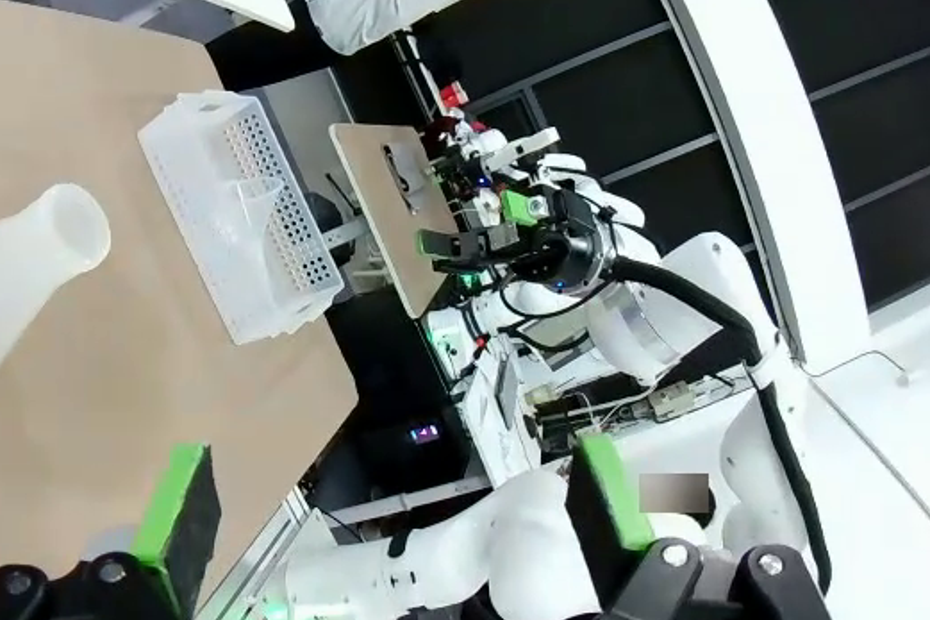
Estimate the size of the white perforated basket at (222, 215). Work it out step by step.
Actual size ≈ 29.0 cm
Opposite edges: (186, 94), (296, 329)
Size in pixels = √((296 − 186)² + (329 − 94)²) = 259 px
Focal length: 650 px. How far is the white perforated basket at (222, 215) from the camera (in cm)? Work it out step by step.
Distance = focal length × actual size ÷ size in pixels = 650 × 29.0 ÷ 259 = 72.8 cm
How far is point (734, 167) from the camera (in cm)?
435.6
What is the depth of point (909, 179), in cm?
411.8
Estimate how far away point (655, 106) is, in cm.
437.2
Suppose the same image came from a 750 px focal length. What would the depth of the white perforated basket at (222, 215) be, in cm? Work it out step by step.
Distance = focal length × actual size ÷ size in pixels = 750 × 29.0 ÷ 259 = 84.0 cm
